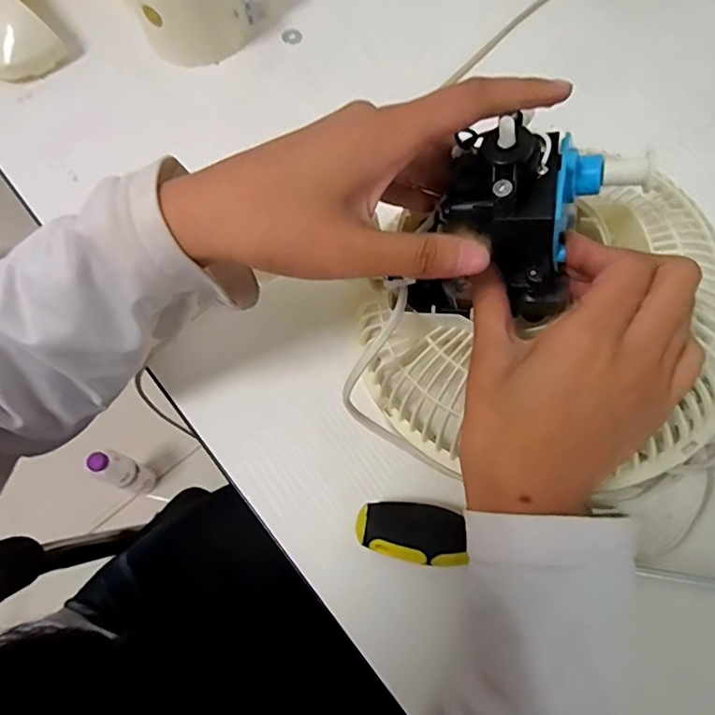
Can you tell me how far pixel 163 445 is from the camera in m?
1.048

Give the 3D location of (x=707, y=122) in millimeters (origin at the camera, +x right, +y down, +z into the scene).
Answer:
(267, -180, 403)

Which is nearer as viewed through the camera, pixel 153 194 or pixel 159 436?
pixel 153 194

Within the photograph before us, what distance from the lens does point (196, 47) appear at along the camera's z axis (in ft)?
1.314

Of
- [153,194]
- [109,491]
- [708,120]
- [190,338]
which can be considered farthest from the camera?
[109,491]

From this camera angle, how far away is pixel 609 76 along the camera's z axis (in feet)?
1.367

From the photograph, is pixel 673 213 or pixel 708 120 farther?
pixel 708 120

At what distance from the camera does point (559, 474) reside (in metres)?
0.209

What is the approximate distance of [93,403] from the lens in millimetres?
291

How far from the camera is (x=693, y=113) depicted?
0.406m

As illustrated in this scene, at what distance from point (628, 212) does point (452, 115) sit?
127 millimetres

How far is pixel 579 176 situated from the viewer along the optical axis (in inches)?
8.93

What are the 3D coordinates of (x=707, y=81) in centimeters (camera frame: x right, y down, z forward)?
(27.3, -21.6, 41.2)

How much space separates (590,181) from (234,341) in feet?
0.717

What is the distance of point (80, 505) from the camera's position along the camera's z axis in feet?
2.890

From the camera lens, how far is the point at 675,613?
271 mm

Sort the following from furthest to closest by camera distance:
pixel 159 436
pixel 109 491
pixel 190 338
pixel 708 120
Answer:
pixel 159 436
pixel 109 491
pixel 708 120
pixel 190 338

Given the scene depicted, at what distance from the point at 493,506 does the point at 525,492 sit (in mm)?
15

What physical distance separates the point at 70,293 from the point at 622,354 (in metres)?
0.218

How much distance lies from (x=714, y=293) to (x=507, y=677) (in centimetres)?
20.0

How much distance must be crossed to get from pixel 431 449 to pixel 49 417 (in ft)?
0.684

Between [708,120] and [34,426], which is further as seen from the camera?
[708,120]

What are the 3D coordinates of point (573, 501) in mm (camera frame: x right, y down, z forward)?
(88, 58, 214)
